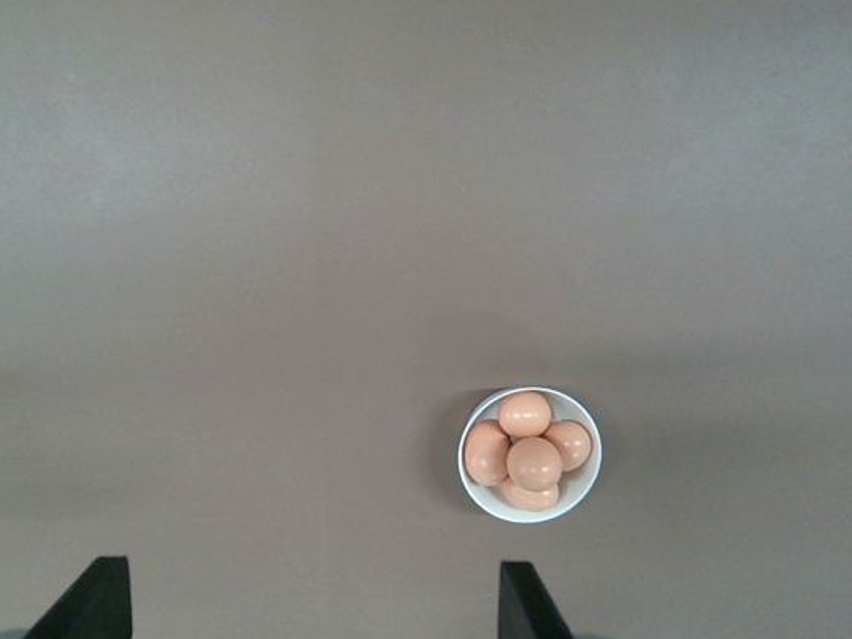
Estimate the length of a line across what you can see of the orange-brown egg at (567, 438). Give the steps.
True size ~ 3.8 cm
Opposite edges: (558, 422), (582, 463)
Size in the image = sqrt((582 - 558)**2 + (463 - 422)**2) = 48 px
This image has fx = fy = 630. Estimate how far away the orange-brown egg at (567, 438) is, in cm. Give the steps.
Distance = focal length * true size / size in the image = 630 * 3.8 / 48 = 49.9 cm
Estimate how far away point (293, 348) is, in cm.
55.5
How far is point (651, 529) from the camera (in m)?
0.579
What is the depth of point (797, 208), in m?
0.525
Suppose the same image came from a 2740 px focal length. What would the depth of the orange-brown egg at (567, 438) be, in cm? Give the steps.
Distance = focal length * true size / size in the image = 2740 * 3.8 / 48 = 216.9 cm
